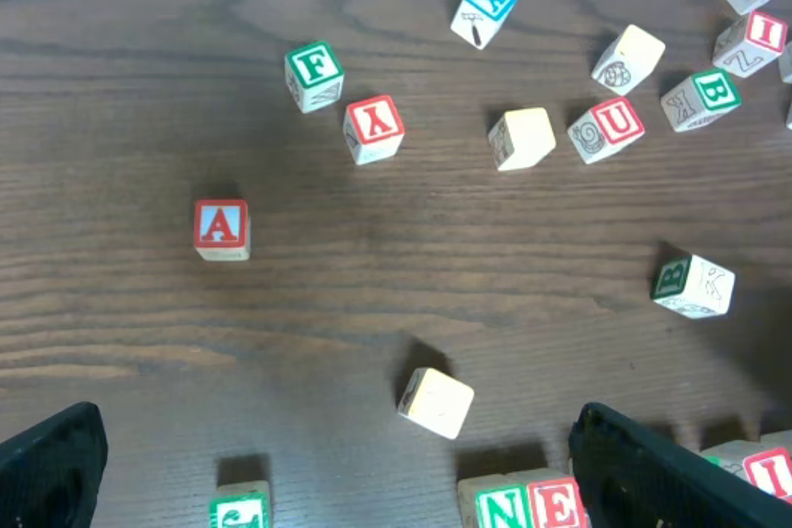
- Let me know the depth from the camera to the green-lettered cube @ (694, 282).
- 11.9 inches.
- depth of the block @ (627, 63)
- 13.5 inches.
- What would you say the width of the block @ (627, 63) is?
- 1.4 inches.
